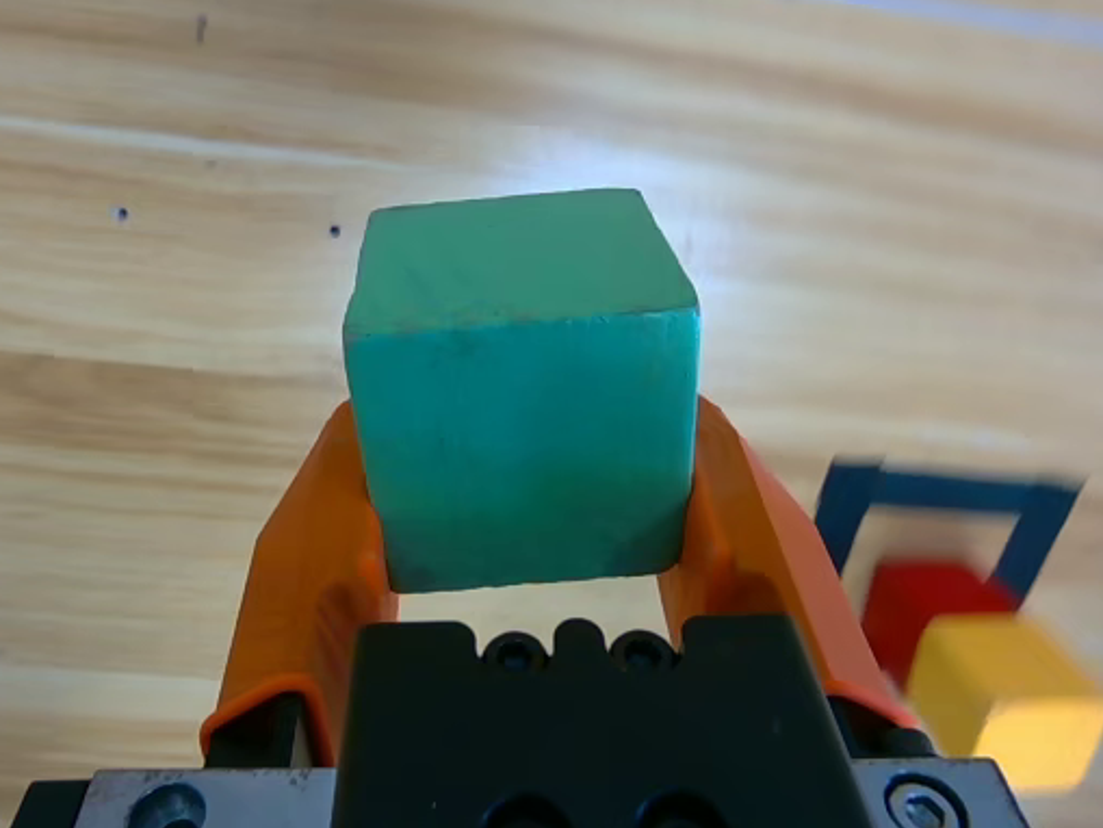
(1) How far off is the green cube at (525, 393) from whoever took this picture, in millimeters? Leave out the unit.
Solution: 100
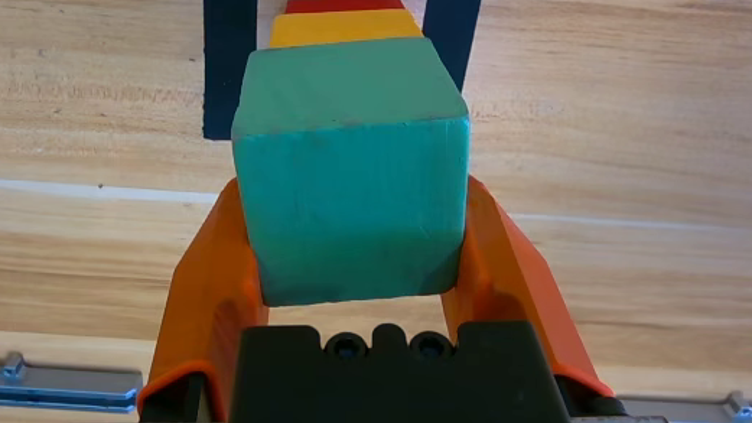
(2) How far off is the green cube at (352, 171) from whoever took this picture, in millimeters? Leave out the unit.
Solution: 100
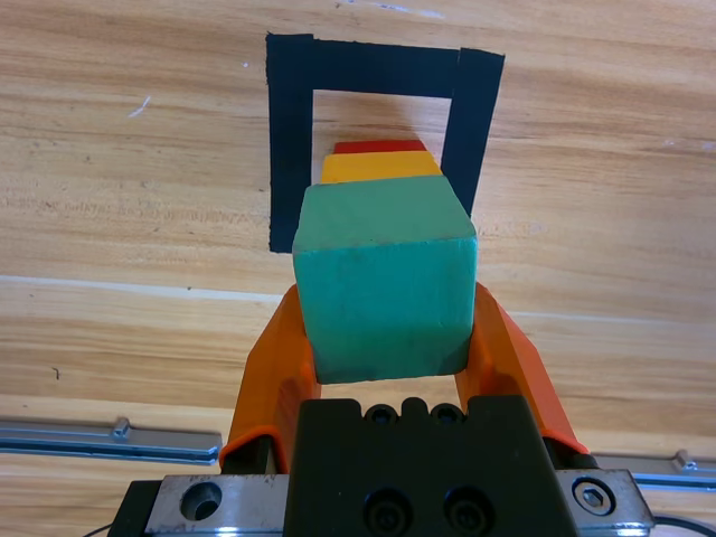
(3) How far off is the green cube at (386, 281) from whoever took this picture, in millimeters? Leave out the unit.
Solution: 100
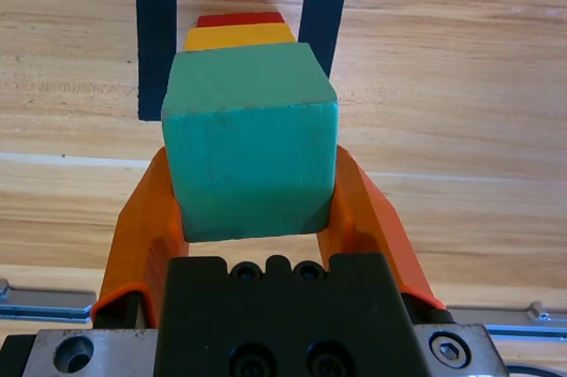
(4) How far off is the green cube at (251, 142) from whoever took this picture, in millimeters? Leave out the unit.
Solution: 100
